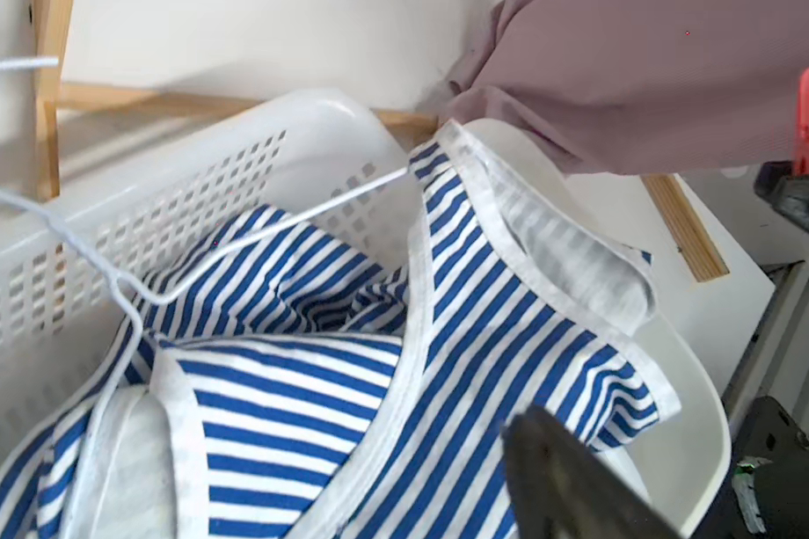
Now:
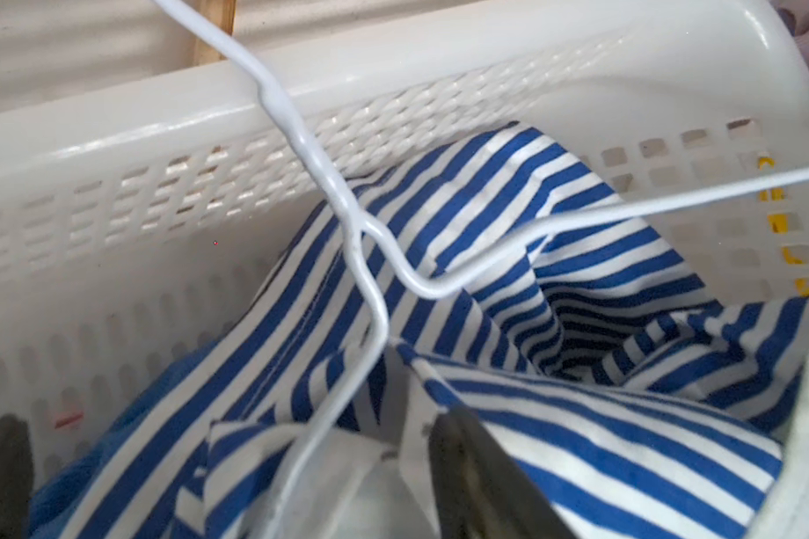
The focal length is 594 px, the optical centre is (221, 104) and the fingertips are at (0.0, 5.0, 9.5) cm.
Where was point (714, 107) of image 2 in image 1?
[353, 161]
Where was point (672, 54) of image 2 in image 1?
[319, 138]
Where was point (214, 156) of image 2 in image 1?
[37, 267]
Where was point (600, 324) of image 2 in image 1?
[335, 315]
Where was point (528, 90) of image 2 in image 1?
[246, 182]
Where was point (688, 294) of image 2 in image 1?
[374, 276]
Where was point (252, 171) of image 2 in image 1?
[72, 275]
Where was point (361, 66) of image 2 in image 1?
[114, 192]
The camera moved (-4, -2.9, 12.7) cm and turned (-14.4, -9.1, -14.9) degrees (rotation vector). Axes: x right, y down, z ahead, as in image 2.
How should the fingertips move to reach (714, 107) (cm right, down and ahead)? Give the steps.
Same point in image 1: (353, 161)
Lens distortion: small
With the camera's turn undone = (353, 161) rotated by (14.4, 9.1, 14.9) degrees = (455, 58)
Parallax in x = 455 - 714 = -259 px
Pixels from centre = 455 - 221 = 234 px
Depth = (focal length * move right - pixels from centre * move ahead) / parallax = (594 * (-4) - 234 * 12.7) / (-259) = (-2376 - 2971.8) / (-259) = -5347.8 / (-259) = 20.6 cm
Right of the camera = (x - centre x) * depth / focal length = (714 - 221) * 20.6 / 594 = 17.1 cm
Down from the camera = (y - centre y) * depth / focal length = (107 - 104) * 20.6 / 594 = 0.1 cm
From the fingertips = (right, down, depth) - fingertips = (17.1, 0.1, 20.6) - (0.0, 5.0, 9.5) = (17.1, -4.9, 11.1) cm
Between the fingers? no
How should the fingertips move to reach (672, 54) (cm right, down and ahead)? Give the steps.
Same point in image 1: (319, 138)
Lens distortion: small
With the camera's turn undone = (319, 138) rotated by (14.4, 9.1, 14.9) degrees = (428, 25)
Parallax in x = 428 - 672 = -244 px
Pixels from centre = 428 - 221 = 207 px
Depth = (focal length * move right - pixels from centre * move ahead) / parallax = (594 * (-4) - 207 * 12.7) / (-244) = (-2376 - 2628.9) / (-244) = -5004.9 / (-244) = 20.5 cm
Right of the camera = (x - centre x) * depth / focal length = (672 - 221) * 20.5 / 594 = 15.6 cm
Down from the camera = (y - centre y) * depth / focal length = (54 - 104) * 20.5 / 594 = -1.7 cm
From the fingertips = (right, down, depth) - fingertips = (15.6, -1.7, 20.5) - (0.0, 5.0, 9.5) = (15.6, -6.7, 11.0) cm
Between the fingers? no
